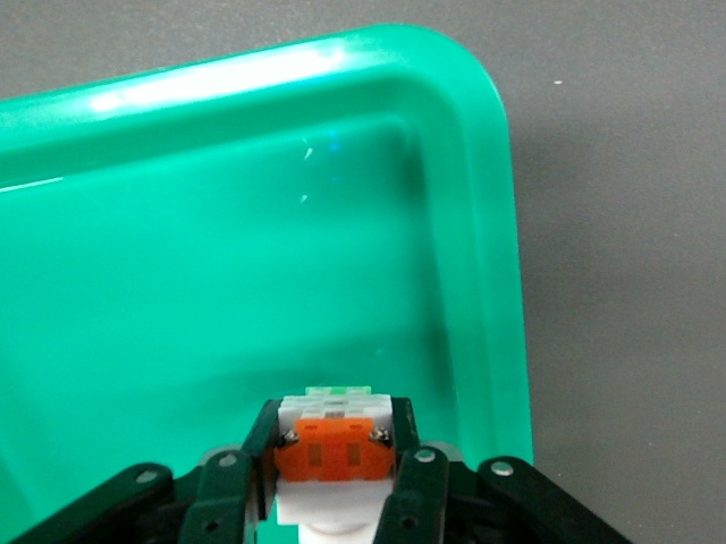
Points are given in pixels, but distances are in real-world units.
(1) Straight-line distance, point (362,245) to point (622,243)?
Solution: 10.9 centimeters
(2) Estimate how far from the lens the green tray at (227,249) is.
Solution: 17.7 centimeters
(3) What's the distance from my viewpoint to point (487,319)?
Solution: 16.0 centimeters
